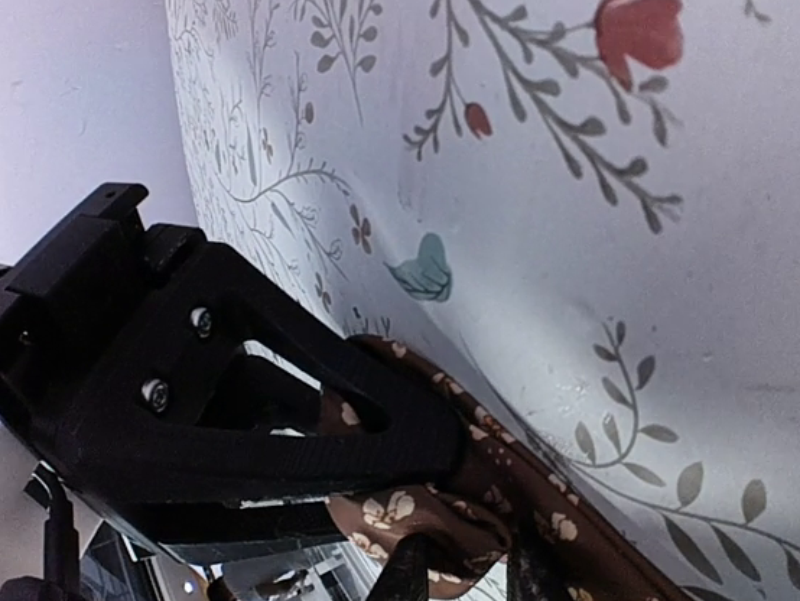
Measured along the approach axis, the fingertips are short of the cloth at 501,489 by 0.006 m.
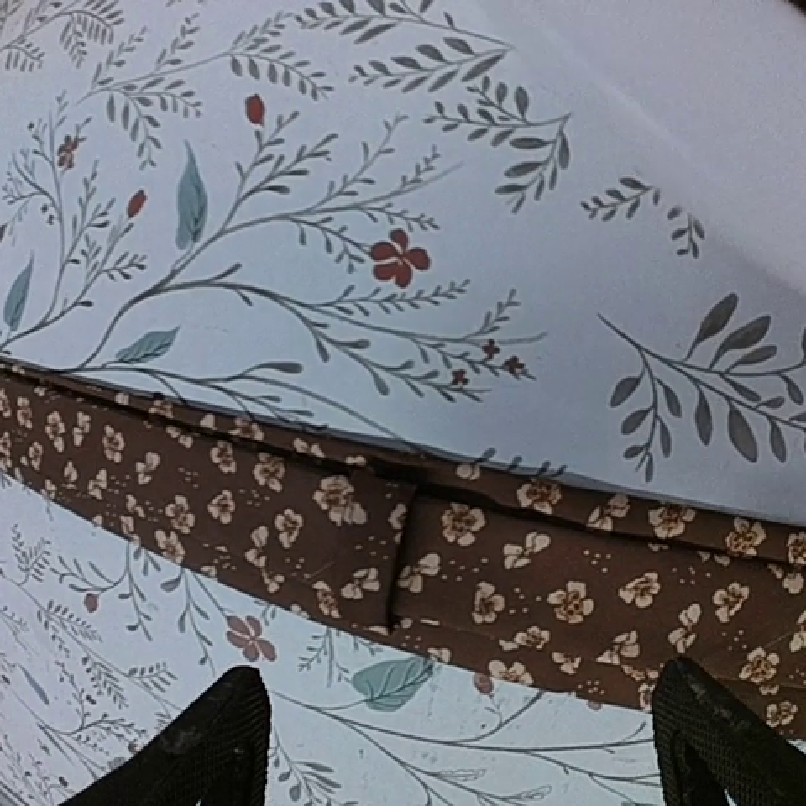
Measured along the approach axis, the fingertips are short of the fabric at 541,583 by 0.039 m.
